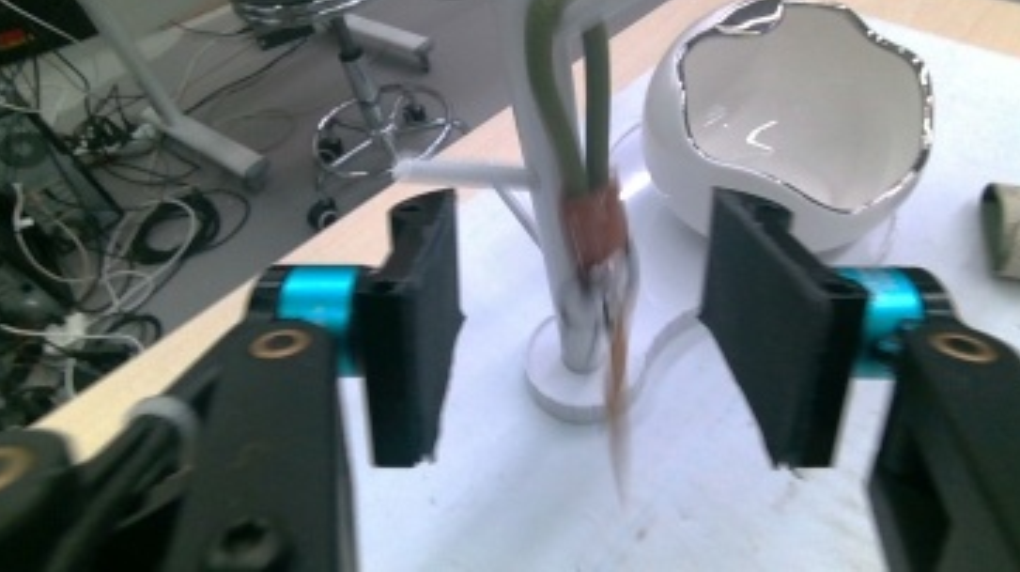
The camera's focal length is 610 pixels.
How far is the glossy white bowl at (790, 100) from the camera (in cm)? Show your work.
True size ≈ 13.2 cm
Edges: (646, 99), (930, 143)
Size in pixels = sqrt((930 - 646)^2 + (143 - 99)^2) = 287 px
Depth = focal length * true size / size in pixels = 610 * 13.2 / 287 = 28.1 cm
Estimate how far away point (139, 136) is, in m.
1.593
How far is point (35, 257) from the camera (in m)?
1.233
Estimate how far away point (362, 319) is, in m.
0.082
